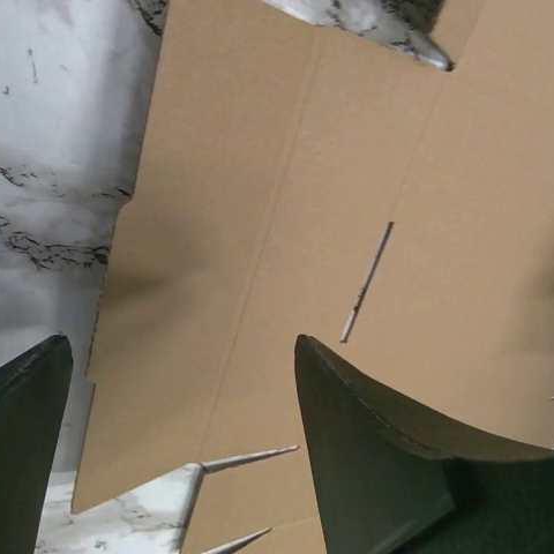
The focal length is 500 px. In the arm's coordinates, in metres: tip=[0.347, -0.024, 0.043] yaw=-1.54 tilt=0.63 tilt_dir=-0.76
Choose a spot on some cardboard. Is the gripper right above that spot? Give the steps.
Cardboard: pixel (515, 155)
Going straight down, the gripper lands at: (146, 307)
Error right in the picture ≈ 0.187 m
Error up in the picture ≈ 0.035 m
Picture right, in the arm's axes = (cos(yaw), sin(yaw)) = (cos(-1.54), sin(-1.54)) = (0.031, -1.000)
Picture up, in the arm's axes = (-sin(yaw), cos(yaw)) = (1.000, 0.031)
Move = error right × picture right + error up × picture up = 0.187 × (0.031, -1.000) + 0.035 × (1.000, 0.031) = (0.041, -0.186) m
Goal = tip + move = (0.347, -0.024) + (0.041, -0.186) = (0.388, -0.210) m
Distance to move = √(0.041² + (-0.186)²) = 0.190 m
Lined up (within 0.02 m)? 0.190 ≥ 0.02, so no
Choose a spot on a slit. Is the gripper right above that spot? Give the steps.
Slit: pixel (382, 245)
Going straight down, the gripper lands at: (146, 307)
Error right in the picture ≈ 0.111 m
Error up in the picture ≈ 0.003 m
Picture right, in the arm's axes = (cos(yaw), sin(yaw)) = (cos(-1.54), sin(-1.54)) = (0.031, -1.000)
Picture up, in the arm's axes = (-sin(yaw), cos(yaw)) = (1.000, 0.031)
Move = error right × picture right + error up × picture up = 0.111 × (0.031, -1.000) + 0.003 × (1.000, 0.031) = (0.006, -0.111) m
Goal = tip + move = (0.347, -0.024) + (0.006, -0.111) = (0.353, -0.135) m
Distance to move = √(0.006² + (-0.111)²) = 0.111 m
Lined up (within 0.02 m)? 0.111 ≥ 0.02, so no
